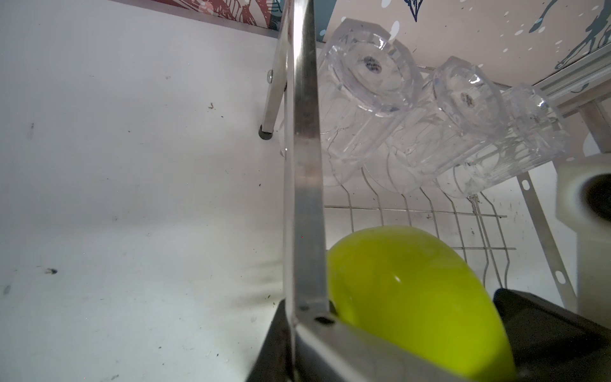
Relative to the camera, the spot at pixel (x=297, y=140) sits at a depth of 9 cm.
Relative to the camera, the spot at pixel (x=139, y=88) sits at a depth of 22 cm.
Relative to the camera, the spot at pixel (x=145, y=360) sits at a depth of 17 cm.
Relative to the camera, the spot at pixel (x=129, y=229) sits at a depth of 18 cm.
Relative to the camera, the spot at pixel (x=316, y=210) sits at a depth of 8 cm.
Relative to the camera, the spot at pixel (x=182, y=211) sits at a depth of 20 cm.
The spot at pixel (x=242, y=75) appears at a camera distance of 26 cm.
